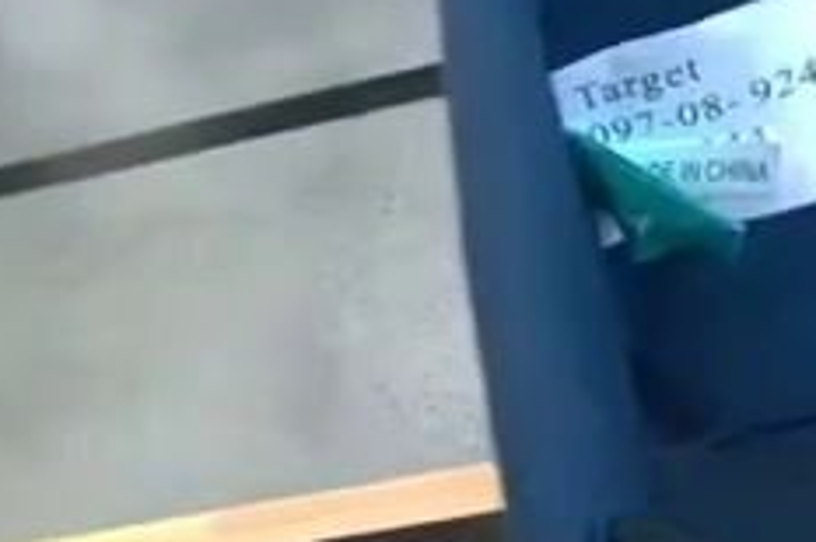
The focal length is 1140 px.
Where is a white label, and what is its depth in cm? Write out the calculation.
Position in the image: (726, 103)
Opposite edges: (704, 21), (777, 215)
Apparent size = √((777 - 704)² + (215 - 21)²) = 207 px
True size ≈ 3.8 cm
Distance from the camera = focal length · true size / apparent size = 1140 · 3.8 / 207 = 20.9 cm
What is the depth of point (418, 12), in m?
1.667
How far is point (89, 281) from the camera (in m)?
1.521
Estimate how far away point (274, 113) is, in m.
1.627
